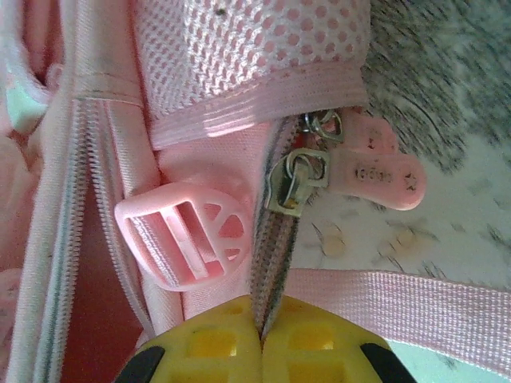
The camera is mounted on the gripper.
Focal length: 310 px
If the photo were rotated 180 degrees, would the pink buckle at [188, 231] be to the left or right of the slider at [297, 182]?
Right.
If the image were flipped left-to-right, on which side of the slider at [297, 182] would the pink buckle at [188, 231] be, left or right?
Right.
